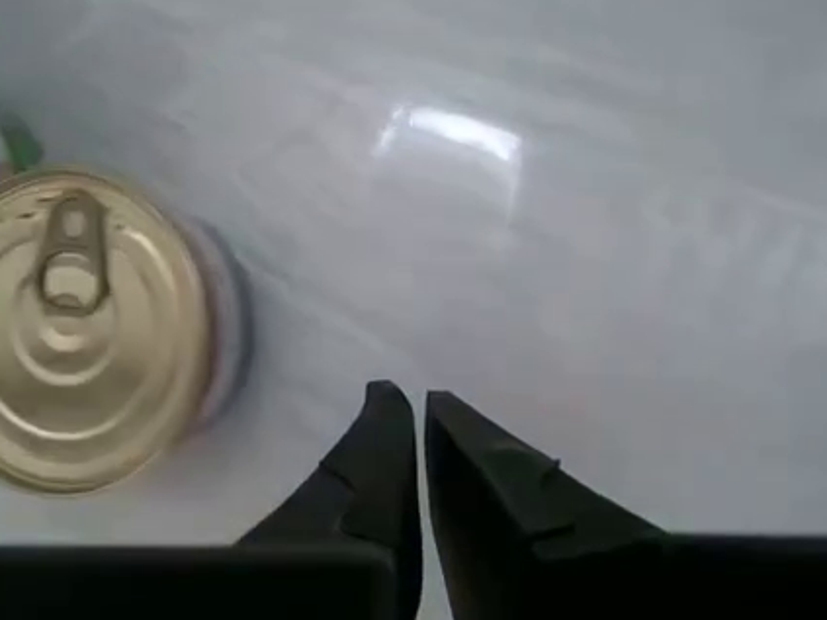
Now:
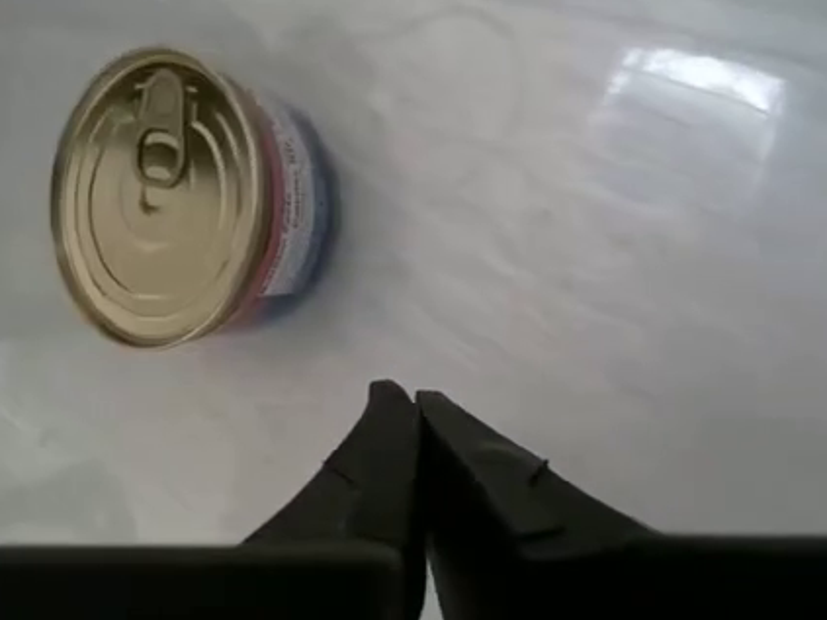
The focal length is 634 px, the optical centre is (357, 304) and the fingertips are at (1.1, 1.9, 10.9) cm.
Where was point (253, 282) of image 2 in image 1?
[204, 393]
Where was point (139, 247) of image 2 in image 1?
[59, 382]
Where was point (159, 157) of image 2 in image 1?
[69, 283]
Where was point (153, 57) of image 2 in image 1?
[54, 178]
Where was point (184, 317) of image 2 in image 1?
[134, 444]
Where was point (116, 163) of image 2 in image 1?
[7, 296]
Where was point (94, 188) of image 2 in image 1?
out of view
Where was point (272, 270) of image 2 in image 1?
[216, 389]
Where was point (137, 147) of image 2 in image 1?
[38, 275]
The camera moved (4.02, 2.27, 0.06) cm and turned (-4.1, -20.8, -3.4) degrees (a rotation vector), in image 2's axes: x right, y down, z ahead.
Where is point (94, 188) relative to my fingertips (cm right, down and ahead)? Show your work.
In image 1: out of view, so can't triangulate
Depth ≈ 19.9 cm
Right of the camera = (x - centre x) * depth / focal length = (94 - 357) * 19.9 / 634 = -8.3 cm
Down from the camera = (y - centre y) * depth / focal length = (188 - 304) * 19.9 / 634 = -3.6 cm
Offset = (right, down, depth) - fingertips = (-8.3, -3.6, 19.9) - (1.1, 1.9, 10.9) = (-9.4, -5.5, 9.0) cm
Between the fingers? no
